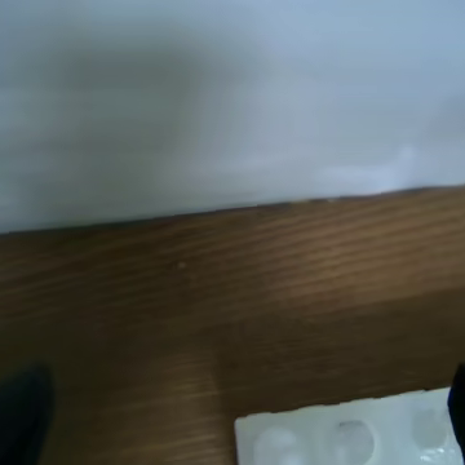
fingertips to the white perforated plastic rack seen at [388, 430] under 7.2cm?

no

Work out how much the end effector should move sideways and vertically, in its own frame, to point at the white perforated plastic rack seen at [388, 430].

right 5.4cm, down 6.9cm

